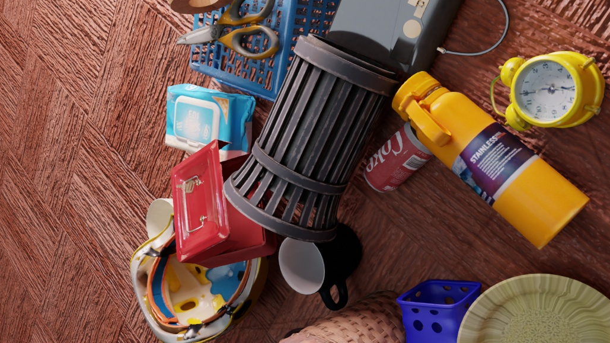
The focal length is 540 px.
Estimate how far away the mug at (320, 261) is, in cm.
77.4
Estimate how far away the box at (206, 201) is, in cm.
82.1
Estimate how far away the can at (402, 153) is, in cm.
70.4
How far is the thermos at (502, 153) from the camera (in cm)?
61.0
